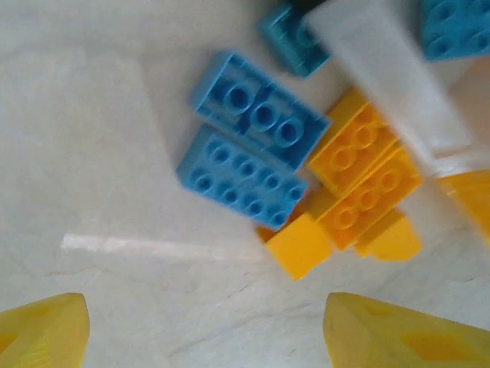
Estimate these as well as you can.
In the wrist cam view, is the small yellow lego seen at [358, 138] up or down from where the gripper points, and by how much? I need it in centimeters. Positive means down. -0.6
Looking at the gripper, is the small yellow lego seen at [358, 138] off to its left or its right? right
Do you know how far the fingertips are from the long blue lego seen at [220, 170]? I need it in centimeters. 9.4
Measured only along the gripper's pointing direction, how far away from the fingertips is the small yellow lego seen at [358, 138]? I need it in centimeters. 11.4
